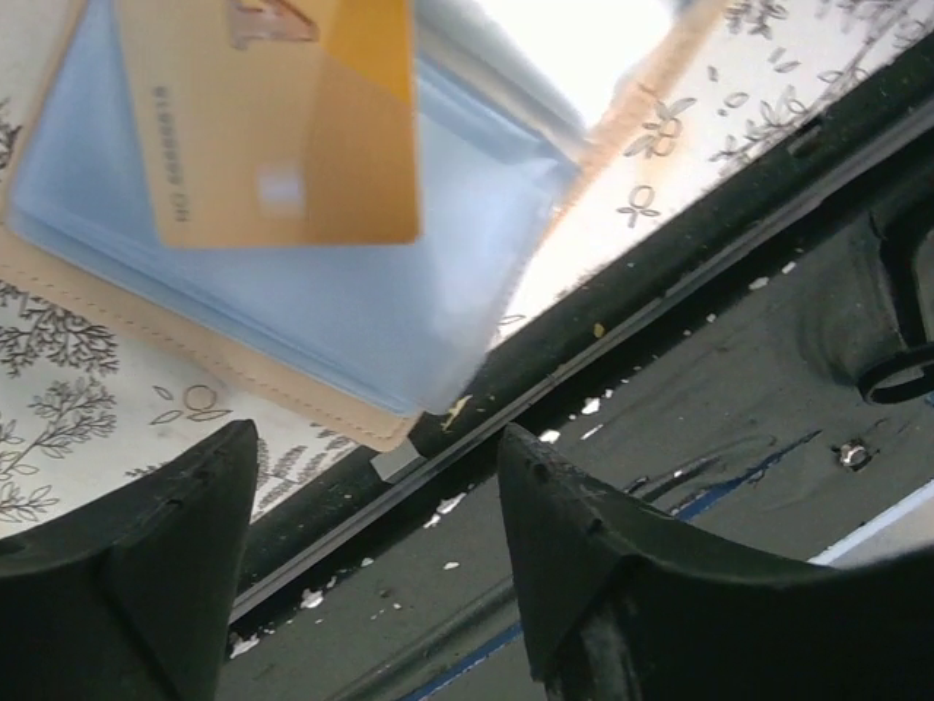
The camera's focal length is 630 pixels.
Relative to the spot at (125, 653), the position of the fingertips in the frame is higher.
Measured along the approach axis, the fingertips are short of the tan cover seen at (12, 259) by 1.8 cm.
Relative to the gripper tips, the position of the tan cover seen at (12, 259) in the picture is higher.
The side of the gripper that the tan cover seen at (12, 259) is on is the left.
